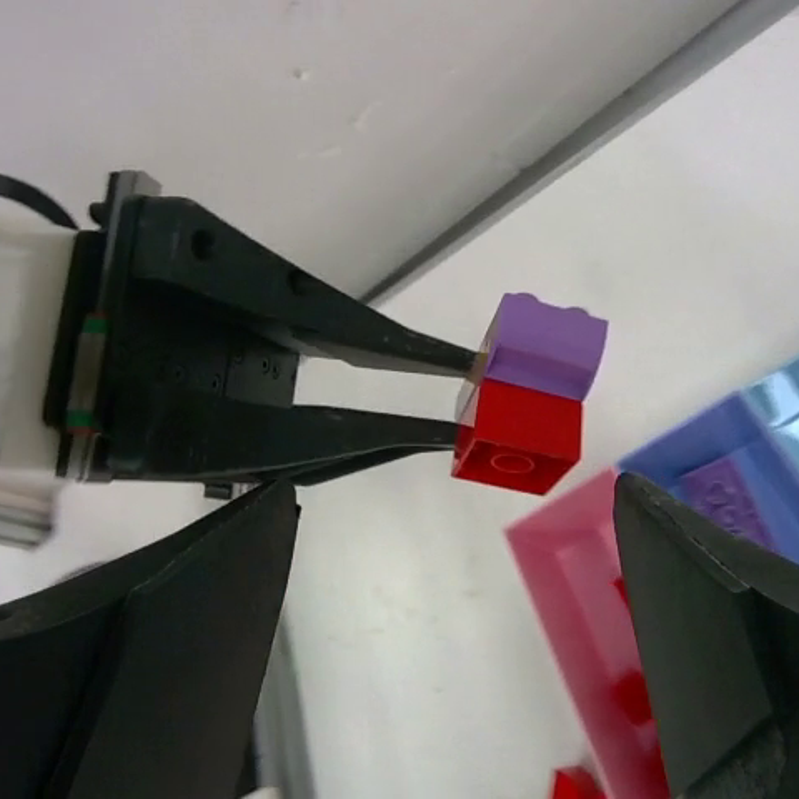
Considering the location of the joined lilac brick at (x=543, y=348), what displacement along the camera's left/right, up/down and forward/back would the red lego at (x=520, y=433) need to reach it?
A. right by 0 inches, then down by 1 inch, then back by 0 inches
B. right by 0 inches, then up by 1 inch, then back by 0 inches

B. right by 0 inches, then up by 1 inch, then back by 0 inches

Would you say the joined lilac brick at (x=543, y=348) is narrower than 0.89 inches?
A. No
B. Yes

A. No

